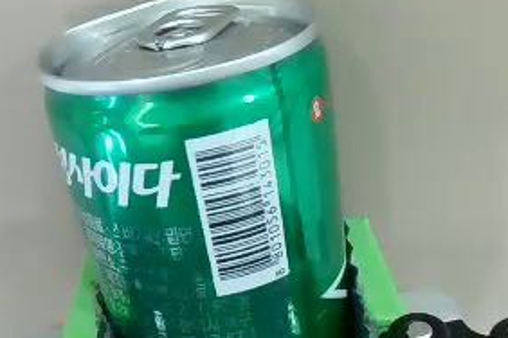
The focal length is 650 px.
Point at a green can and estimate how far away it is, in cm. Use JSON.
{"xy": [190, 105], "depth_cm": 10.1}
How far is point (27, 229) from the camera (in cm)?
15.8
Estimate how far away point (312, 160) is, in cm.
11.1
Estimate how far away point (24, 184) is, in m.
0.15
